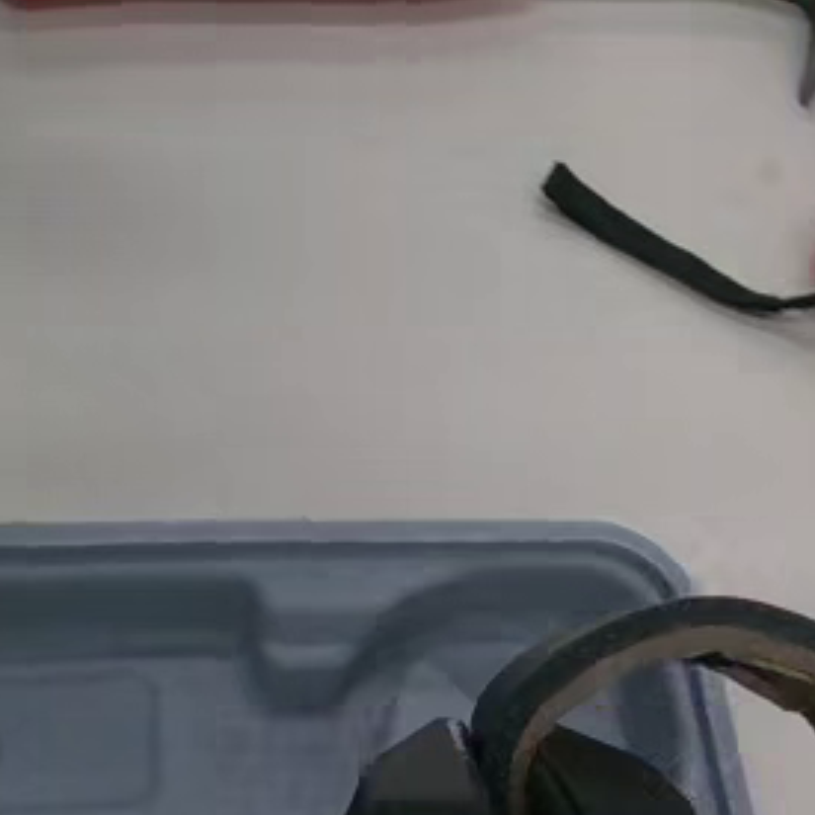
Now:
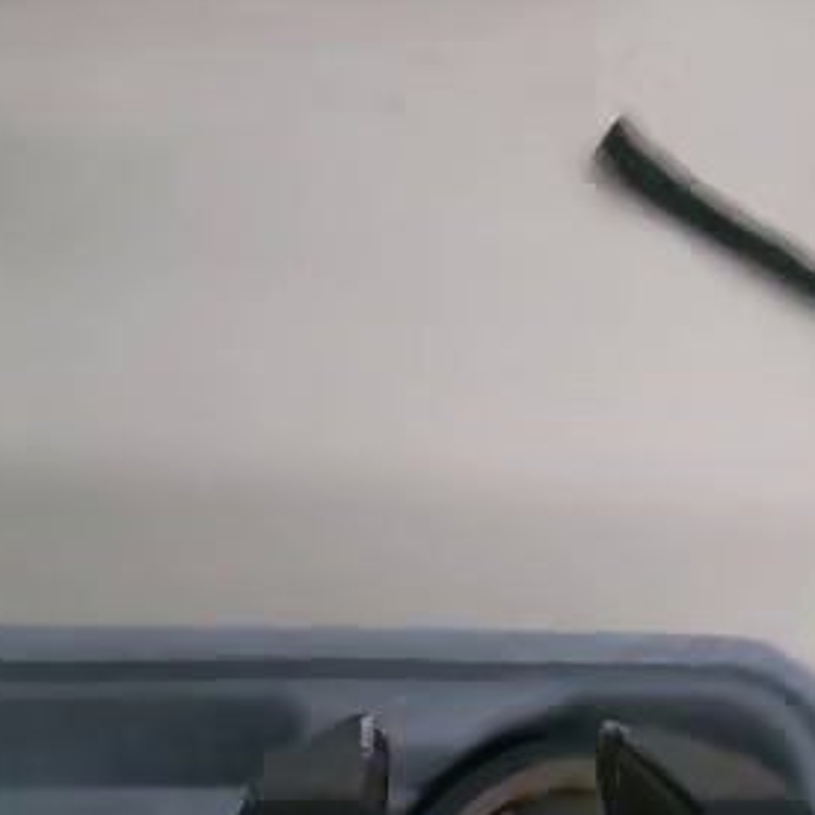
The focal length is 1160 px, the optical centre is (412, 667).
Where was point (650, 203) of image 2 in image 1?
[582, 231]
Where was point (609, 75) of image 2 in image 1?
[549, 129]
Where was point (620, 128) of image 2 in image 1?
[557, 173]
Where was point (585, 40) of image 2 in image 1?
[529, 95]
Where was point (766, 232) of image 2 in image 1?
[677, 248]
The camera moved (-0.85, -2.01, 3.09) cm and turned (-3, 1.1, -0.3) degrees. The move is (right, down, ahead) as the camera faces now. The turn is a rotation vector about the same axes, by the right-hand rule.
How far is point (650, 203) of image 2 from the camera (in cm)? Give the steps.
In image 1: (582, 231)
Lens distortion: small
Corrected for the turn = (582, 231) rotated by (3, -1.1, 0.3) degrees = (565, 162)
Shift in x = 565 - 650 = -85 px
Pixels from centre = 565 - 412 = 153 px
Depth = (focal length · move right - pixels from centre · move ahead) / shift = (1160 · (-0.85) - 153 · 3.09) / (-85) = (-986 - 472.77) / (-85) = -1458.77 / (-85) = 17.2 cm
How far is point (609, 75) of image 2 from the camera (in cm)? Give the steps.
In image 1: (549, 129)
Lens distortion: small
Corrected for the turn = (549, 129) rotated by (3, -1.1, 0.3) degrees = (533, 55)
Shift in x = 533 - 609 = -76 px
Pixels from centre = 533 - 412 = 121 px
Depth = (focal length · move right - pixels from centre · move ahead) / shift = (1160 · (-0.85) - 121 · 3.09) / (-76) = (-986 - 373.89) / (-76) = -1359.89 / (-76) = 17.9 cm
